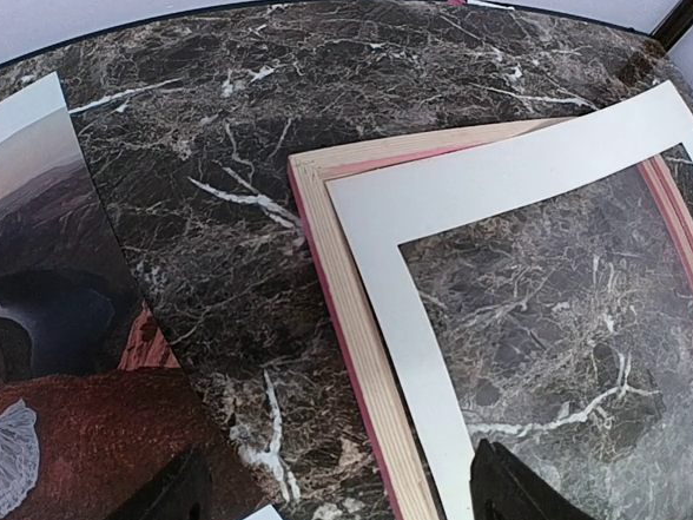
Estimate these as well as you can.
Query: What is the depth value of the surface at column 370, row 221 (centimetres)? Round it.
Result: Approximately 24cm.
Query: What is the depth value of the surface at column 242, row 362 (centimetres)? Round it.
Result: Approximately 20cm.
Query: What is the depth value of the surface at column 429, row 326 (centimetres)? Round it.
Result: Approximately 22cm.
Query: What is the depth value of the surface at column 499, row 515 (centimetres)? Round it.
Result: Approximately 8cm.
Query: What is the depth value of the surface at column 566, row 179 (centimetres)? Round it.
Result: Approximately 28cm.
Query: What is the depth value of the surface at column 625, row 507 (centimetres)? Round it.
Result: Approximately 20cm.
